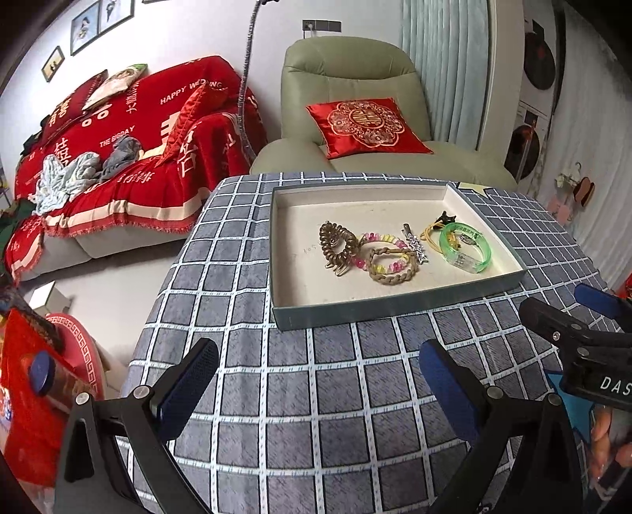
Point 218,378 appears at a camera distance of 7.0 inches.
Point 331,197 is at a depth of 13.8 inches.
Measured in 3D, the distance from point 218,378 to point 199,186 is 30.9 inches.
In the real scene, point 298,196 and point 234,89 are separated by 49.2 inches, point to point.
